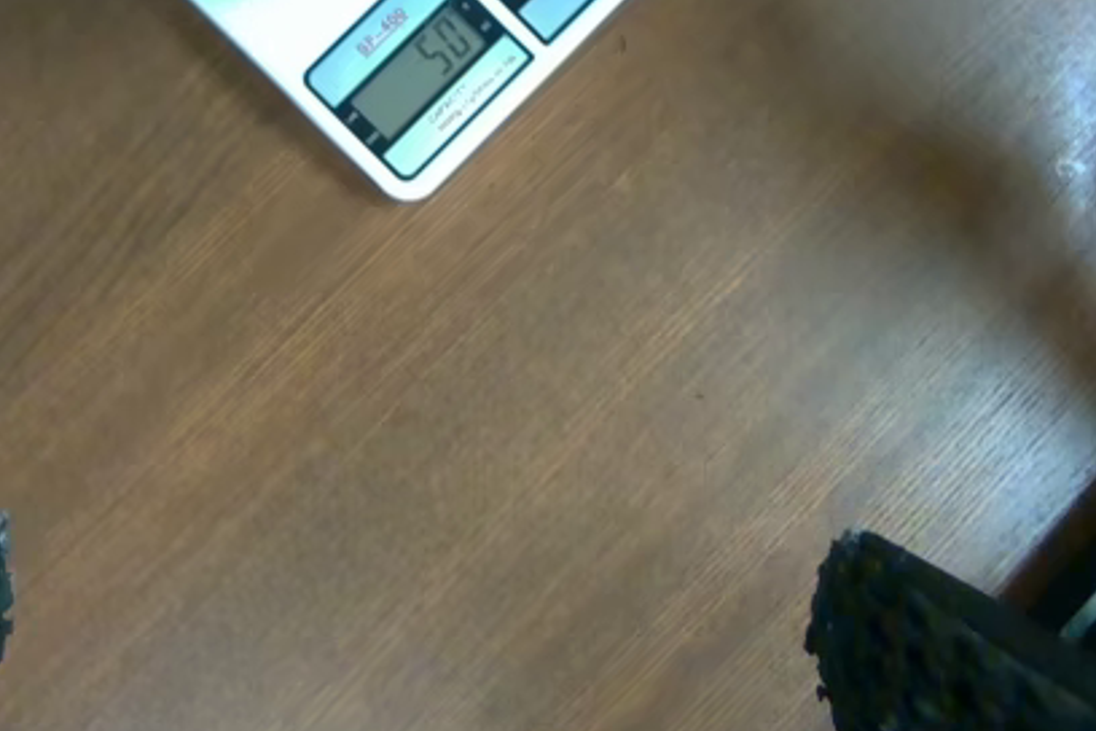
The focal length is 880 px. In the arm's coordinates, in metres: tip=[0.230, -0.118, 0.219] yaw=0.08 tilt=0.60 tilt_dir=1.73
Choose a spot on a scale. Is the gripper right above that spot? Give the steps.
Scale: at (409, 30)
Where the gripper would land: (453, 442)
Error right in the picture ≈ -0.017 m
Error up in the picture ≈ 0.150 m
Picture right, in the arm's axes = (cos(yaw), sin(yaw)) = (cos(0.08), sin(0.08)) = (0.997, 0.080)
Picture up, in the arm's axes = (-sin(yaw), cos(yaw)) = (-0.080, 0.997)
Move = error right * picture right + error up * picture up = -0.017 * (0.997, 0.080) + 0.150 * (-0.080, 0.997) = (-0.029, 0.148) m
New position = tip + move = (0.230, -0.118) + (-0.029, 0.148) = (0.201, 0.030) m
Length of the move = sqrt((-0.029)^2 + 0.148^2) = 0.151 m
Lined up (within 0.02 m)? 0.151 >= 0.02, so no
